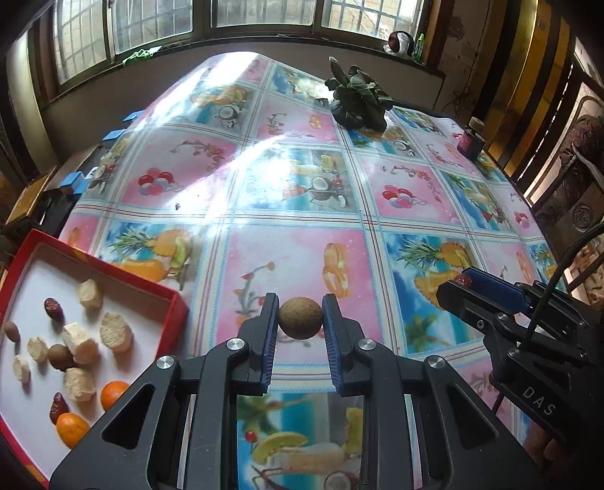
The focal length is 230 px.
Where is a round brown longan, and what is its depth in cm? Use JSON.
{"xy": [301, 318], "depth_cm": 10.6}
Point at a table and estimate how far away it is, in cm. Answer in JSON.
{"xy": [302, 211], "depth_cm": 23.5}
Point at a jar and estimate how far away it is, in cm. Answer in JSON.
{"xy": [472, 137], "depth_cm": 35.5}
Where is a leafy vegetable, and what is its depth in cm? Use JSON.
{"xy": [358, 100], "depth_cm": 34.8}
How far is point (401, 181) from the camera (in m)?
0.29
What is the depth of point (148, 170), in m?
0.23
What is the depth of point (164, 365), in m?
0.06
